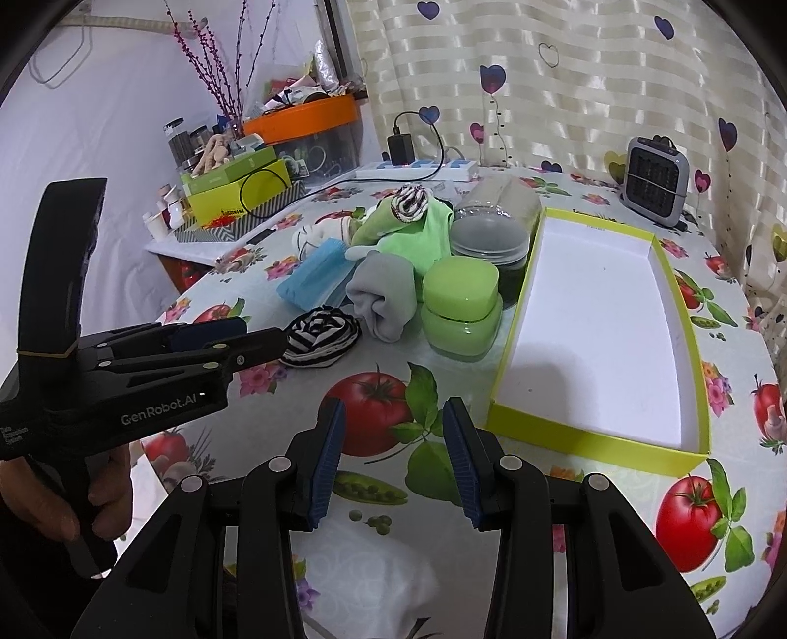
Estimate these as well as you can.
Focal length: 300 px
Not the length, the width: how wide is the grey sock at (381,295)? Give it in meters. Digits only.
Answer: 0.055
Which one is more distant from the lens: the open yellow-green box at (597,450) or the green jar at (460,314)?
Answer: green jar
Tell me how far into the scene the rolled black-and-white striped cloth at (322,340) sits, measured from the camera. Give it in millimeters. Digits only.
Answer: 232
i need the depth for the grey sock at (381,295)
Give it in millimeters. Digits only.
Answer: 212
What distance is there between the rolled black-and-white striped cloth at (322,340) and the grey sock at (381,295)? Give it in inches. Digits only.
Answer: 2.4
